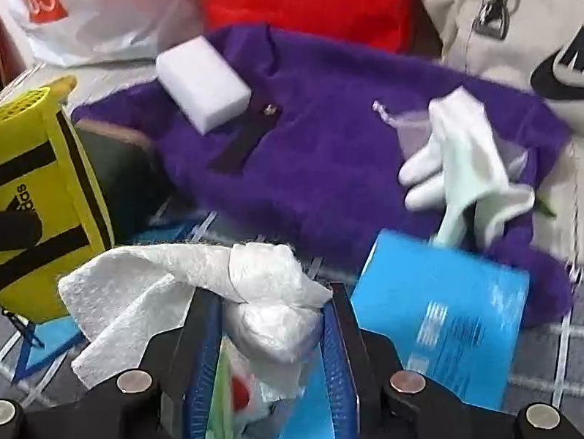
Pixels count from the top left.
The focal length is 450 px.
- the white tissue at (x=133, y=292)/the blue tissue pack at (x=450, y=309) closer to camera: The white tissue
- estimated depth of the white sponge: 15.0 in
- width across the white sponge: 2.3 in
